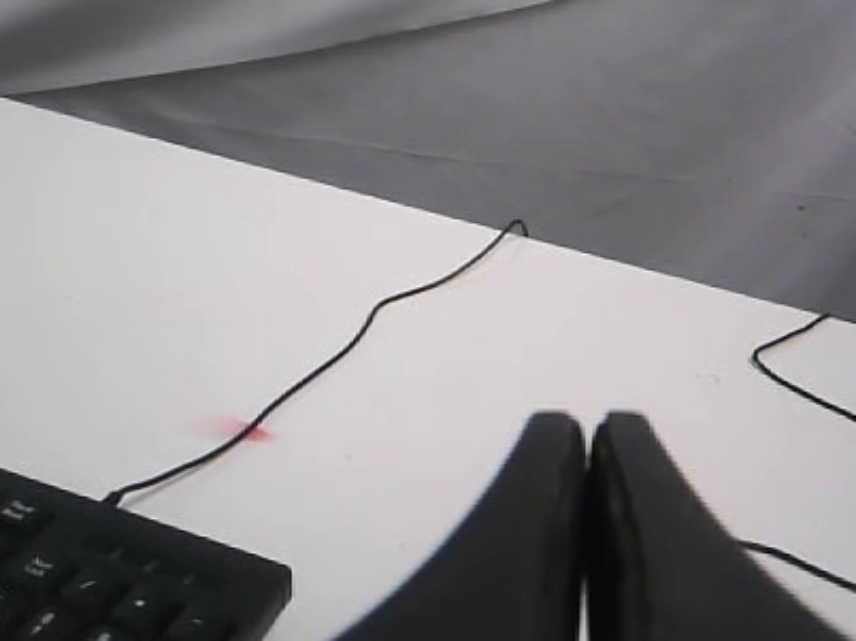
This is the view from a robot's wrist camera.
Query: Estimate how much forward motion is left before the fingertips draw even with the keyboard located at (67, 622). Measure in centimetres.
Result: 16.7
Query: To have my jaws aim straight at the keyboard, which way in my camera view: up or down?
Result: down
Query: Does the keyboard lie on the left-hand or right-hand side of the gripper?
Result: left
